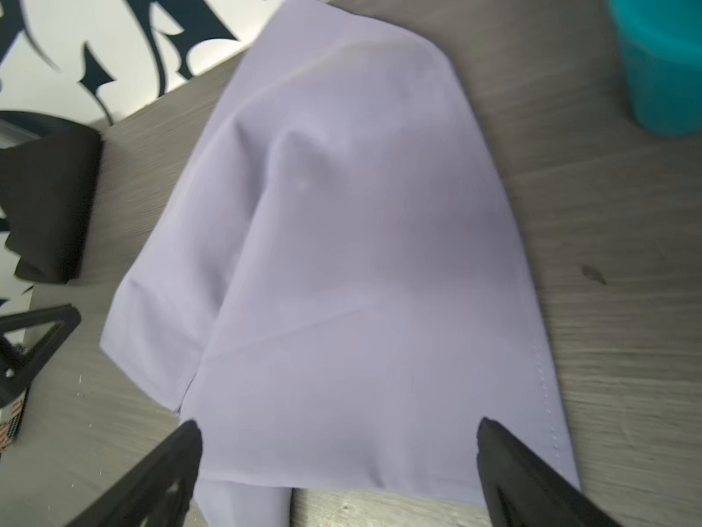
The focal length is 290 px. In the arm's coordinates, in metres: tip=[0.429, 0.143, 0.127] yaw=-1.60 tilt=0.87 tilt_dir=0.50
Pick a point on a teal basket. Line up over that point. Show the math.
Teal basket: pixel (688, 57)
Spot straight below the gripper: (427, 391)
Error right in the image ≈ 0.098 m
Error up in the image ≈ 0.090 m
Image right, in the arm's axes = (cos(yaw), sin(yaw)) = (cos(-1.60), sin(-1.60)) = (-0.029, -1.000)
Image up, in the arm's axes = (-sin(yaw), cos(yaw)) = (1.000, -0.029)
Move = error right × image right + error up × image up = 0.098 × (-0.029, -1.000) + 0.090 × (1.000, -0.029) = (0.087, -0.101) m
Goal = tip + move = (0.429, 0.143) + (0.087, -0.101) = (0.516, 0.042) m
Length of the move = √(0.087² + (-0.101)²) = 0.133 m
Lined up already (within 0.02 m)? 0.133 ≥ 0.02, so no
